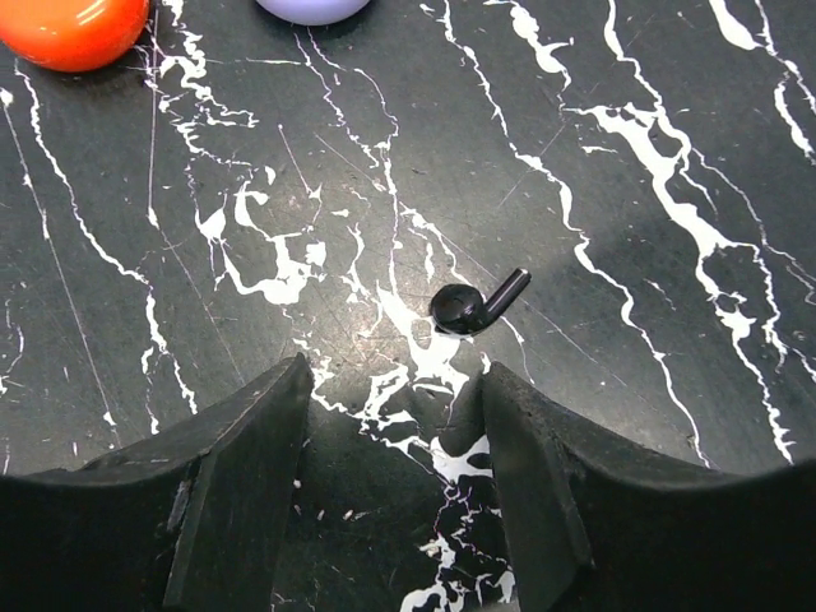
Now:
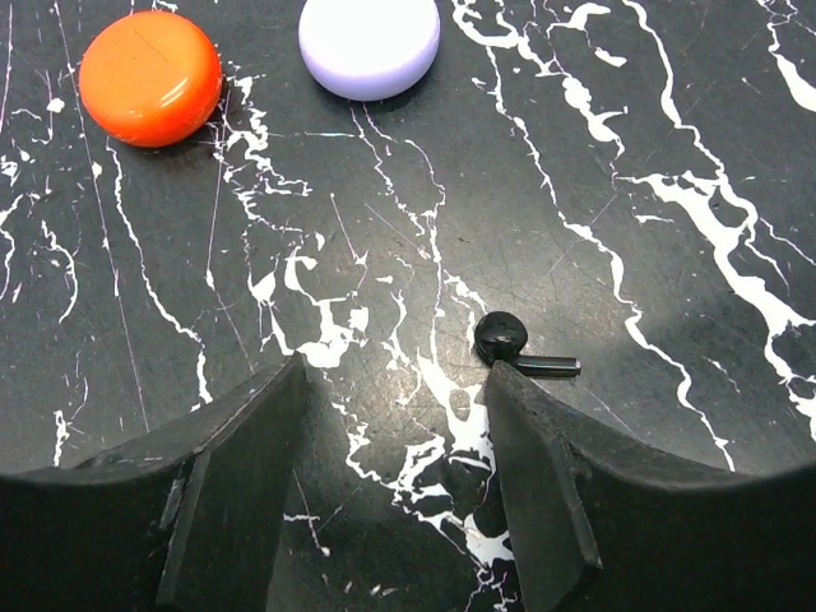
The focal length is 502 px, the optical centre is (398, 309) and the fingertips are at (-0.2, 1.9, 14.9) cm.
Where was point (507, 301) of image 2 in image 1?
[463, 232]
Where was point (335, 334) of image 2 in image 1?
[293, 270]
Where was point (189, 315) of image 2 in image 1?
[133, 256]
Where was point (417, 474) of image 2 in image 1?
[383, 403]
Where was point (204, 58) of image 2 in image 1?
out of view
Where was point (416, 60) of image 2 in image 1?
out of view
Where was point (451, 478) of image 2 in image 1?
[416, 405]
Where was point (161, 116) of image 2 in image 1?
[79, 36]
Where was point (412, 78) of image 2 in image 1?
[359, 2]
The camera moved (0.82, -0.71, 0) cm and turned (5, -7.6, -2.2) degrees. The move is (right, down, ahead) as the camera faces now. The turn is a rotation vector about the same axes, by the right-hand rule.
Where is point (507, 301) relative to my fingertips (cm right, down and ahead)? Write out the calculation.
Match in image 1: (463, 232)
Lens distortion: small
Corrected for the turn = (463, 232) rotated by (-5, 7.6, 2.2) degrees = (534, 279)
Shift in x = 534 − 507 = 27 px
Pixels from centre = 534 − 398 = 136 px
Depth = (focal length × move right − pixels from centre × move ahead) ÷ shift = (502 × 0.82 − 136 × 0) ÷ 27 = (411.64 − 0) ÷ 27 = 411.64 ÷ 27 = 15.2 cm
Right of the camera = (x − centre x) × depth ÷ focal length = (507 − 398) × 15.2 ÷ 502 = 3.3 cm
Down from the camera = (y − centre y) × depth ÷ focal length = (301 − 309) × 15.2 ÷ 502 = -0.2 cm
From the fingertips = (right, down, depth) − fingertips = (3.3, -0.2, 15.2) − (-0.2, 1.9, 14.9) = (3.5, -2.1, 0.3) cm
Would closing now pinch that exact spot? no
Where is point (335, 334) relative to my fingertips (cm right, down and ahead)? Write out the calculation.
Match in image 1: (293, 270)
Lens distortion: small
Corrected for the turn = (293, 270) rotated by (-5, 7.6, 2.2) degrees = (362, 312)
Shift in x = 362 − 335 = 27 px
Pixels from centre = 362 − 398 = -36 px
Depth = (focal length × move right − pixels from centre × move ahead) ÷ shift = (502 × 0.82 − (-36) × 0) ÷ 27 = (411.64 − 0) ÷ 27 = 411.64 ÷ 27 = 15.2 cm
Right of the camera = (x − centre x) × depth ÷ focal length = (335 − 398) × 15.2 ÷ 502 = -1.9 cm
Down from the camera = (y − centre y) × depth ÷ focal length = (334 − 309) × 15.2 ÷ 502 = 0.8 cm
From the fingertips = (right, down, depth) − fingertips = (-1.9, 0.8, 15.2) − (-0.2, 1.9, 14.9) = (-1.7, -1.1, 0.3) cm
Would closing now pinch that exact spot? maybe
